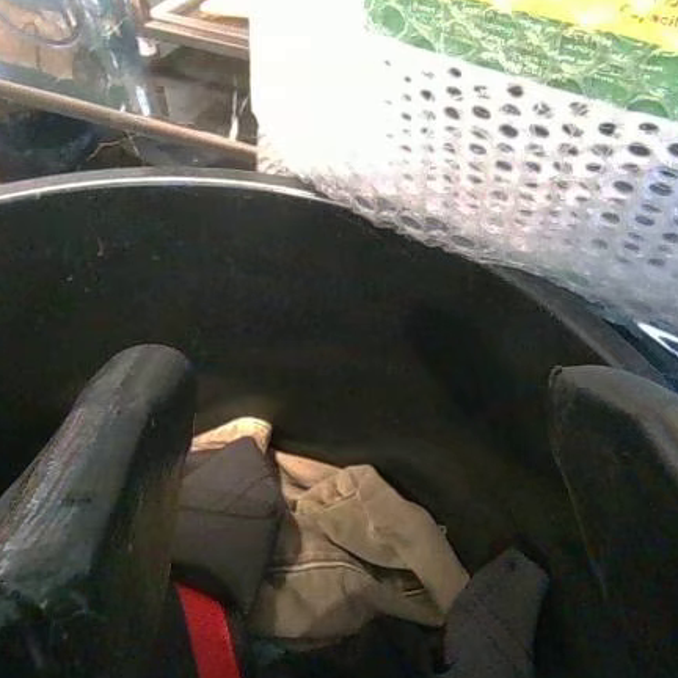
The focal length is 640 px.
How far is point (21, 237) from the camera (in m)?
0.22
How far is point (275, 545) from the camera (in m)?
0.24
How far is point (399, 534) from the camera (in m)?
0.26
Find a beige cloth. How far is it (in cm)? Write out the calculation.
Position in the image: (364, 554)
Edges: (353, 633), (378, 474)
Span in the image = √((378 − 353)² + (633 − 474)²) = 161 px
Physical span ≈ 6.4 cm
Depth = focal length × physical span ÷ span in the image = 640 × 6.4 ÷ 161 = 25.4 cm
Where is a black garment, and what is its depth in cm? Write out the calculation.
Position in the image: (233, 507)
Edges: (214, 596), (244, 439)
Span in the image = √((244 − 214)² + (596 − 439)²) = 160 px
Physical span ≈ 6.6 cm
Depth = focal length × physical span ÷ span in the image = 640 × 6.6 ÷ 160 = 26.4 cm
